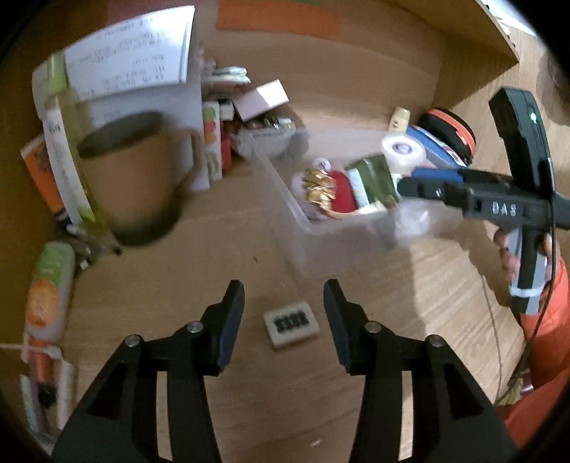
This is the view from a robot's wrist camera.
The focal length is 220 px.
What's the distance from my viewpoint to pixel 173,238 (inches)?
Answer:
8.0
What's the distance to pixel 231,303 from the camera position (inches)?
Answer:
3.7
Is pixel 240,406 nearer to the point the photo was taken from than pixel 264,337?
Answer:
yes
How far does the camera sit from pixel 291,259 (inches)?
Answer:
7.3
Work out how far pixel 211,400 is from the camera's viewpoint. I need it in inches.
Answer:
4.1
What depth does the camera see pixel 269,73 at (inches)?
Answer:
11.4
